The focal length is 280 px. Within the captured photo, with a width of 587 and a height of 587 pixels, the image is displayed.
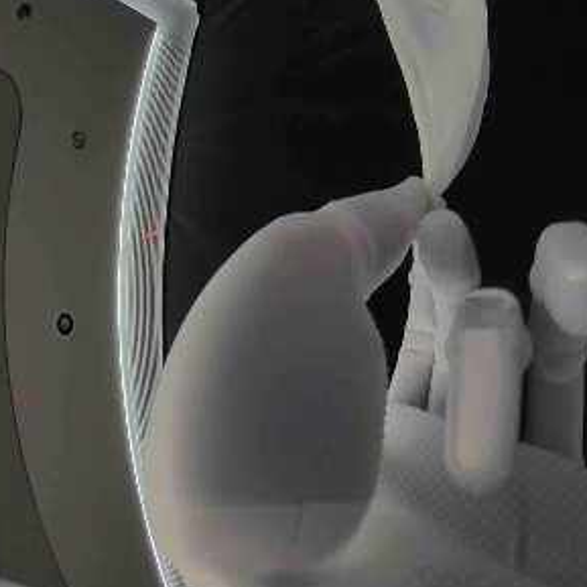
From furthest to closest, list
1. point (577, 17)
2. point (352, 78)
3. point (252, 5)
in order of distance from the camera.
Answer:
1. point (252, 5)
2. point (352, 78)
3. point (577, 17)

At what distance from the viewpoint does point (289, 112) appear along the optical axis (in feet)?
2.583

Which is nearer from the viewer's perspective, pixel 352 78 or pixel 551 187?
pixel 551 187

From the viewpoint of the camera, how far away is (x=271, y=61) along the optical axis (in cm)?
84.0

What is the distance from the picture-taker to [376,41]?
22.83 inches

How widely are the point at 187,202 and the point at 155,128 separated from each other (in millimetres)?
404

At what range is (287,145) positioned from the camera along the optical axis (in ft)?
2.612

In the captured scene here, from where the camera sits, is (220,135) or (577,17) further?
(220,135)

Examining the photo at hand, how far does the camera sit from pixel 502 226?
1.391ft

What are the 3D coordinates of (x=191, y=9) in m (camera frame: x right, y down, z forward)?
(-0.653, -1.219, 1.203)

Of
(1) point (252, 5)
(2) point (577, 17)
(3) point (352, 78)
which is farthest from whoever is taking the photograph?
(1) point (252, 5)

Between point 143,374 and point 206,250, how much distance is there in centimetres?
68.3

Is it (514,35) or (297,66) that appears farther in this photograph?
(297,66)

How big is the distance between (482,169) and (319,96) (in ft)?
1.579

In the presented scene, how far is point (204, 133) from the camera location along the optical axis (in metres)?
1.124

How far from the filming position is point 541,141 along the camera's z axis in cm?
35.3

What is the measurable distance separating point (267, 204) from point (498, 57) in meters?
0.718

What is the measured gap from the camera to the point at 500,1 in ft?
1.181

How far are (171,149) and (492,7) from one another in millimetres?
1441

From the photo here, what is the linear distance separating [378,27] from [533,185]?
1.701ft

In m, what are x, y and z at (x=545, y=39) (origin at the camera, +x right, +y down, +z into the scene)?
(0.500, -0.447, 0.309)

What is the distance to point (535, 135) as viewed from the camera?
14.18 inches

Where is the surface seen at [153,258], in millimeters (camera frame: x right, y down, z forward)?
(-728, -132, 1358)
